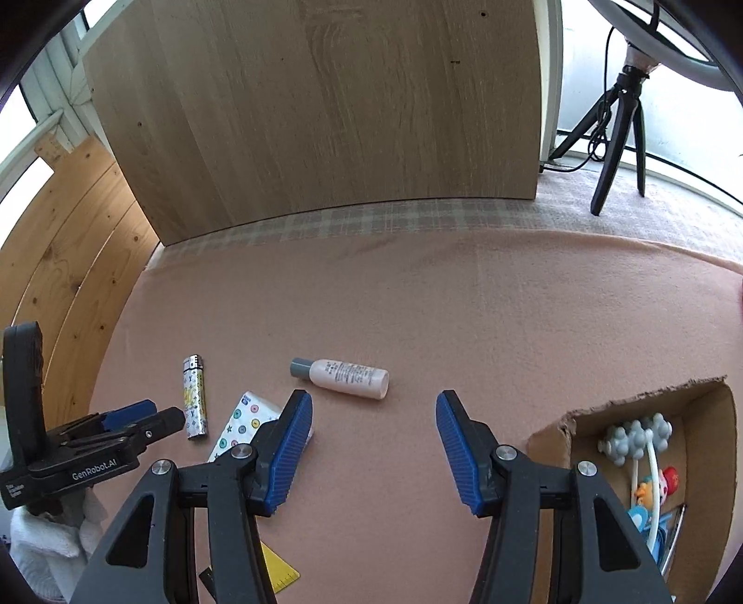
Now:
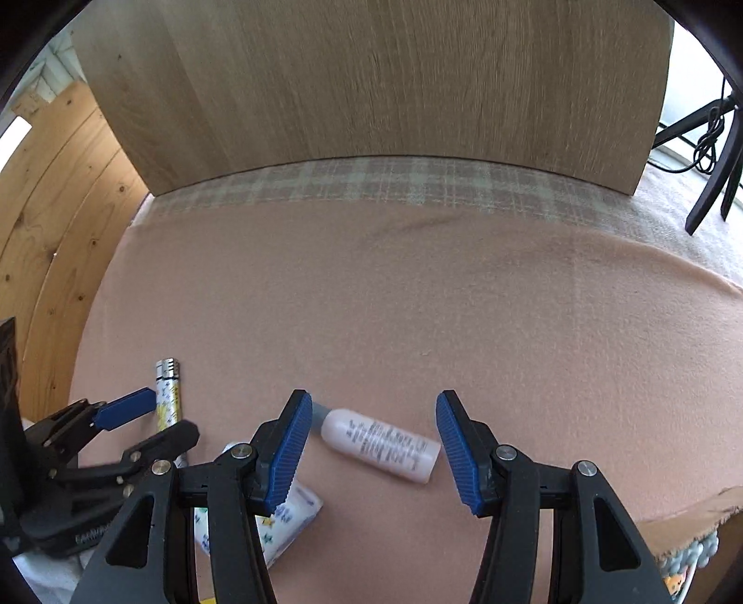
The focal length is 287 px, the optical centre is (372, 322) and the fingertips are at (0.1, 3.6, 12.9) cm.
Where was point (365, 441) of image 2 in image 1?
[337, 373]
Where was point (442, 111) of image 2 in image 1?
[379, 168]
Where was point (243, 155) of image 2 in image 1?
[240, 211]
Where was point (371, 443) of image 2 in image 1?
[341, 374]
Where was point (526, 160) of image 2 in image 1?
[443, 192]
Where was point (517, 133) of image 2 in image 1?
[432, 174]
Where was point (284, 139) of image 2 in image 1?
[272, 199]
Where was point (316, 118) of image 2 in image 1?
[294, 182]
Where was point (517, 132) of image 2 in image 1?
[432, 173]
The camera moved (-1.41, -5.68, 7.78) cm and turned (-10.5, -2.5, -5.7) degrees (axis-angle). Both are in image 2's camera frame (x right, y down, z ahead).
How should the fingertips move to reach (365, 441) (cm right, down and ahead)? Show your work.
Same point in image 1: (337, 373)
Lens distortion: small
Without the rotation = (337, 373) rotated by (10.5, 2.5, 5.7) degrees = (348, 317)
Disparity in y = 317 - 441 = -124 px
Pixels from centre = 317 - 322 = -5 px
Depth = (focal length · move down - pixels from centre · move ahead) / disparity = (287 · (-5.68) - (-5) · 7.78) / (-124) = (-1630.16 - (-38.9)) / (-124) = -1591.26 / (-124) = 12.8 cm
Right of the camera ≈ -0.3 cm
Down from the camera ≈ 5.7 cm
Offset = (right, down, depth) - fingertips = (-0.3, 5.7, 12.8) - (0.1, 3.6, 12.9) = (-0.4, 2.1, -0.1) cm
Between the fingers? no
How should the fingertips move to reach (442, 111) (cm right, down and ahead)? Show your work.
Same point in image 1: (379, 168)
Lens distortion: too large to triangulate
Depth ≈ 16.1 cm
Right of the camera ≈ 5.0 cm
Down from the camera ≈ -15.1 cm
Offset = (right, down, depth) - fingertips = (5.0, -15.1, 16.1) - (0.1, 3.6, 12.9) = (4.9, -18.7, 3.2) cm
Between the fingers? no
